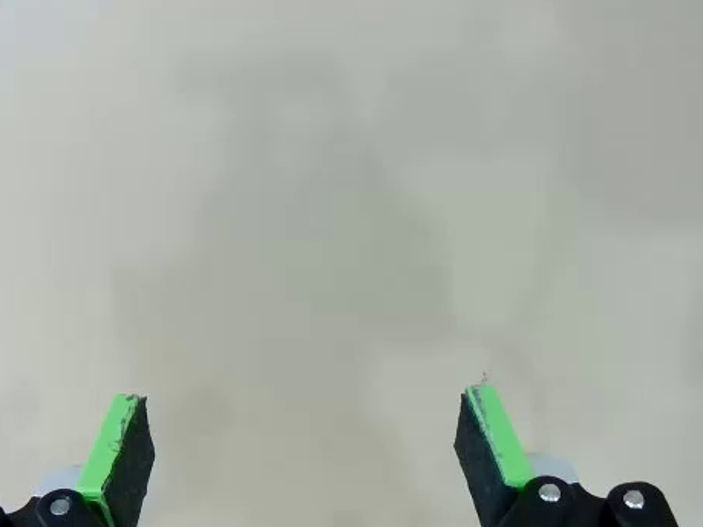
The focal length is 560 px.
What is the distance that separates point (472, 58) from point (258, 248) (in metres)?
0.143

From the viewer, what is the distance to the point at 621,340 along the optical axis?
249 mm

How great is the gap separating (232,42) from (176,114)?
48mm

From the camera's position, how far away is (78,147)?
0.867 ft

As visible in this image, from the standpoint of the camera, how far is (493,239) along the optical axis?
0.837 ft

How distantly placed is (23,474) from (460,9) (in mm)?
341

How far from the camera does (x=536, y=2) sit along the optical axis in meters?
0.266

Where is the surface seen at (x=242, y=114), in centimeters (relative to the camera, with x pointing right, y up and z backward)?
(-5.3, 7.4, -26.4)

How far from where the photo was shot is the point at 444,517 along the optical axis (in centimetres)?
24.4

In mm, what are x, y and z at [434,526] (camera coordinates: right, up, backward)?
(41, -125, -243)

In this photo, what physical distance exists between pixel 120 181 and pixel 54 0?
13.2cm

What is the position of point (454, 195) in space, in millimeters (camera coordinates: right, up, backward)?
(48, 32, -257)

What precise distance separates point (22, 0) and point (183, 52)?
0.126 m

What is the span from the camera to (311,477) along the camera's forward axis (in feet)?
0.811

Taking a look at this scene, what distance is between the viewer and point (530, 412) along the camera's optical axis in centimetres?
24.7

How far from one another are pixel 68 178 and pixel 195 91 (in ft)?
0.269

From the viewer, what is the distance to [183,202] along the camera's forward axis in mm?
260

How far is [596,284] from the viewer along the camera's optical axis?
252mm
